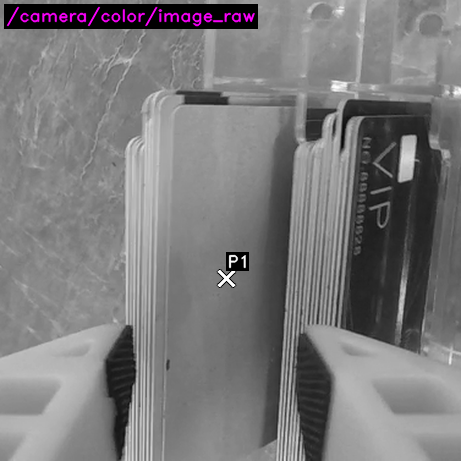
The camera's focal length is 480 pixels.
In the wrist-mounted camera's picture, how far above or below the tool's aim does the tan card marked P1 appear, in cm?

Up: 0.7 centimetres.

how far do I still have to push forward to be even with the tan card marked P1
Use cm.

1.3 centimetres.

